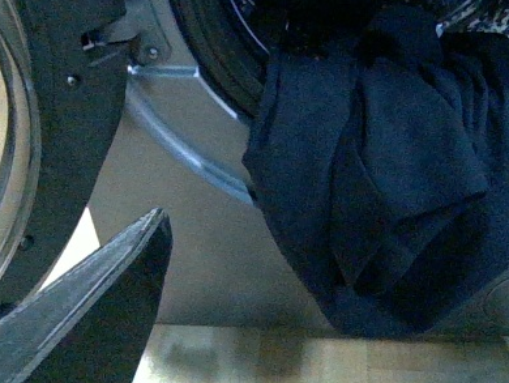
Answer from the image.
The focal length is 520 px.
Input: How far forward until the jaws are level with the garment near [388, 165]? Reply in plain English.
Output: Close to 27.5 centimeters.
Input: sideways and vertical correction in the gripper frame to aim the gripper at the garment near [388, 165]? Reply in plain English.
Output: Go 3.8 centimeters to the right and 16.9 centimeters down.
